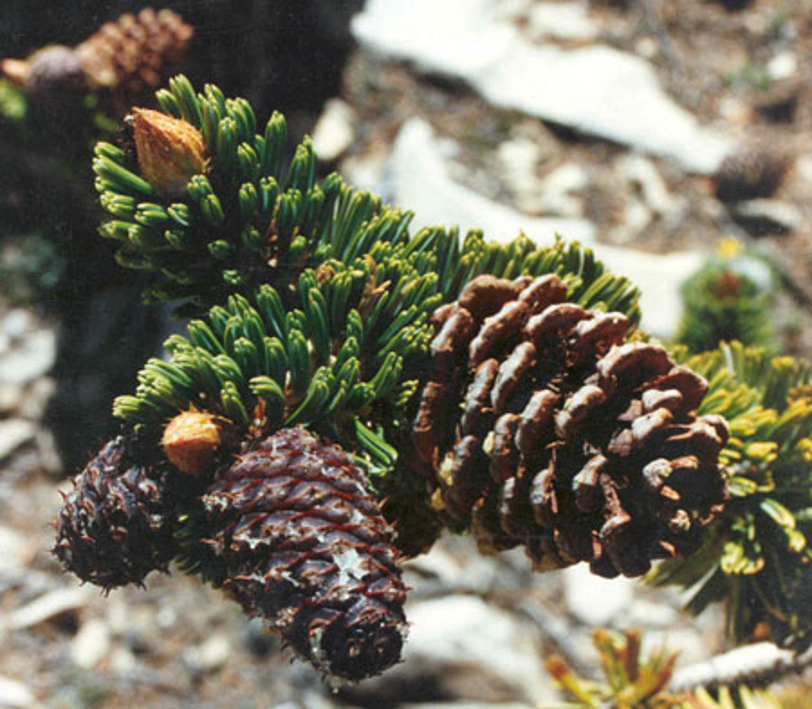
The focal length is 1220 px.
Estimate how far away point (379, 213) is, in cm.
28.1
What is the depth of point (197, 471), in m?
0.260
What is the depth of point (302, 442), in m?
0.256
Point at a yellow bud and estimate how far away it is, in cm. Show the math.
Location: (168, 150)
Endpoints: (145, 109), (184, 188)
Size in the image = √((184 - 145)² + (188 - 109)²) = 88 px
Physical size ≈ 1.8 cm
Depth = focal length · physical size / size in the image = 1220 · 1.8 / 88 = 25.0 cm
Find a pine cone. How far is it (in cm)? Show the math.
Location: (565, 432)
Endpoints: (435, 334), (699, 533)
Size in the image = √((699 - 435)² + (533 - 334)²) = 331 px
Physical size ≈ 7.1 cm
Depth = focal length · physical size / size in the image = 1220 · 7.1 / 331 = 26.2 cm
